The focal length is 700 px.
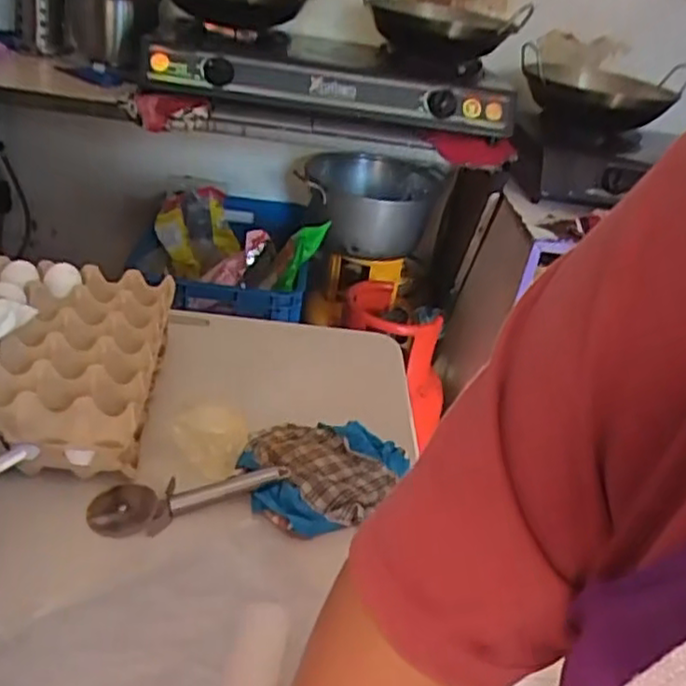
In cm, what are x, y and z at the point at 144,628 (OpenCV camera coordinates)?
(-15.4, 22.1, 54.0)

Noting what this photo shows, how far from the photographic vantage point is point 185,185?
4.913 feet

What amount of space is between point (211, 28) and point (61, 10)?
0.34 metres

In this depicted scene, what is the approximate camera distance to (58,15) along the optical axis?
141.2 cm

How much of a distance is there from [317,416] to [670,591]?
2.866 feet

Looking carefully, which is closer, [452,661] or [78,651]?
[452,661]

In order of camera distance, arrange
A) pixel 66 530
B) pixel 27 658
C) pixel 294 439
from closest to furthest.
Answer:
pixel 27 658
pixel 66 530
pixel 294 439

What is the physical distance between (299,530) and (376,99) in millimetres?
889

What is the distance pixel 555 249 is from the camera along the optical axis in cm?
122.1

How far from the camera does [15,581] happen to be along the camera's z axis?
560 millimetres

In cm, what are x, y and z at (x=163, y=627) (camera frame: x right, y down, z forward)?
(-13.9, 22.0, 54.1)

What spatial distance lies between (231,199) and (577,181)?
0.85 metres

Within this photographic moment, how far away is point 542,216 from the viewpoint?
1305 millimetres

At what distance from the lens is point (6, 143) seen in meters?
1.57

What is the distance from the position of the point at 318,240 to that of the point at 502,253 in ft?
1.30

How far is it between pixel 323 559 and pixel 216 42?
993 millimetres

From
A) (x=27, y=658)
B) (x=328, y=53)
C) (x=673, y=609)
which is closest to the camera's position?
(x=673, y=609)

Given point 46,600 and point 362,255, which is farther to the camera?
point 362,255

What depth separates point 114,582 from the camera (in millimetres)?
576

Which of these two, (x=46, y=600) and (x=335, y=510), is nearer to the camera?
(x=46, y=600)

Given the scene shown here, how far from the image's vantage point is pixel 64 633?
53.3 centimetres

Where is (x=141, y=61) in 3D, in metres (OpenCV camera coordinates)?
(-0.354, -0.494, 1.226)

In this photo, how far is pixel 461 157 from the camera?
1319 millimetres
